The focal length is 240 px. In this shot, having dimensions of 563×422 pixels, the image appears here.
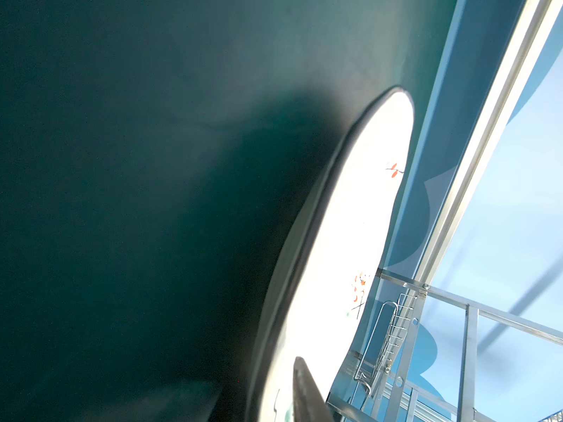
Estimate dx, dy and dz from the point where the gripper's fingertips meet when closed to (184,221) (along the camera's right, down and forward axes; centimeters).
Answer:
(-1.7, -5.5, -3.9)

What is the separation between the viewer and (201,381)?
0.236 ft

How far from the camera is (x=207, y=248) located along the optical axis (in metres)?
0.060

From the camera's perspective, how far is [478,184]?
398 mm

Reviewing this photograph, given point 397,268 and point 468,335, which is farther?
point 397,268

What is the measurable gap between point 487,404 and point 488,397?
0.132 feet

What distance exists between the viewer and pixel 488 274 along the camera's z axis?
0.462m

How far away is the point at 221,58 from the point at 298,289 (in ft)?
0.196

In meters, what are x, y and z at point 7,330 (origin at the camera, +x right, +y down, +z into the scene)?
(-0.039, 0.016, 0.030)

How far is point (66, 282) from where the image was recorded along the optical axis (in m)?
0.035

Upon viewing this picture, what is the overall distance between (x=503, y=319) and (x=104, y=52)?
0.476 metres

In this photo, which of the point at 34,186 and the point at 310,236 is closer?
the point at 34,186

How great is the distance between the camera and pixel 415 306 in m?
0.374

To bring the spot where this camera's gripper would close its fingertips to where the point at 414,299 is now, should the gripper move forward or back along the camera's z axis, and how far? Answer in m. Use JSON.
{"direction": "forward", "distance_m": 0.313}

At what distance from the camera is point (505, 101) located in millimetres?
309

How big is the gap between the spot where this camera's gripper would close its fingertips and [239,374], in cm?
1.4

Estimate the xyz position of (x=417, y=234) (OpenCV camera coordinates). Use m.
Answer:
(0.248, 0.042, 0.445)

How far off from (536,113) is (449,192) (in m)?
0.123

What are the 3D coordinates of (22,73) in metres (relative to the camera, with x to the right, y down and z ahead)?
(-0.031, -0.015, 0.027)

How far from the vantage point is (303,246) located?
0.075m

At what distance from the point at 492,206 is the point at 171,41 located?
51.0 cm

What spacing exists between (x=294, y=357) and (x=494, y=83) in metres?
0.377

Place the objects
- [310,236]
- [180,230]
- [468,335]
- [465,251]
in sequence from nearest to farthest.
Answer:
1. [180,230]
2. [310,236]
3. [468,335]
4. [465,251]

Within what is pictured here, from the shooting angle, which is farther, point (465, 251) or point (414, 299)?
point (465, 251)

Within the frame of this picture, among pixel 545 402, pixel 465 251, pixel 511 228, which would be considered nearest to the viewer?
pixel 511 228

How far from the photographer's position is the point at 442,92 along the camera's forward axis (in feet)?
1.145

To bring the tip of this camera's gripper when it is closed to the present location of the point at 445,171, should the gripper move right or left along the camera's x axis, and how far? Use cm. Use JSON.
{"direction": "right", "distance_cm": 25.4}
